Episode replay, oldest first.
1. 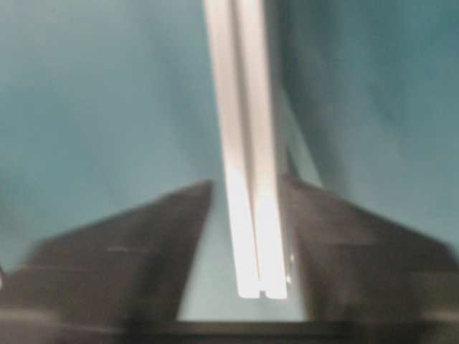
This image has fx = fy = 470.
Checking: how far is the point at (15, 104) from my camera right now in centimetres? ~34.6cm
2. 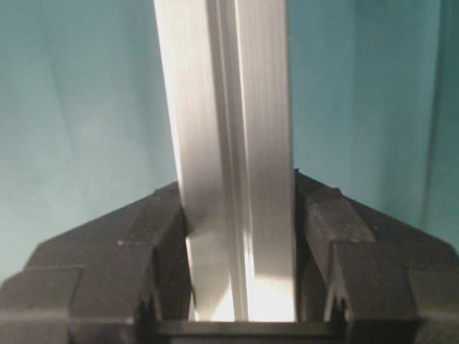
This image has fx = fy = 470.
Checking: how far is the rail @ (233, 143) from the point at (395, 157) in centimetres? ~27.4cm
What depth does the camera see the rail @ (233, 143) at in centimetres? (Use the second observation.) ~11.7cm
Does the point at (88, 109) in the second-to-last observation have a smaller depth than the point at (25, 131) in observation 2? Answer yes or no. yes
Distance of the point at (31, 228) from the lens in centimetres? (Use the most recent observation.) ~42.5cm
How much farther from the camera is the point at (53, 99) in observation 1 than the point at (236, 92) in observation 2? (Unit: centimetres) 22.7cm
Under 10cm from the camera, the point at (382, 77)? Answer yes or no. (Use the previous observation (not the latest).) no
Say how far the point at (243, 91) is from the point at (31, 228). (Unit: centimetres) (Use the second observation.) ~37.0cm
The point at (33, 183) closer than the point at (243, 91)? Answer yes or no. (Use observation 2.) no
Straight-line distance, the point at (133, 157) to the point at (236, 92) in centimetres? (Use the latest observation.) ~29.1cm
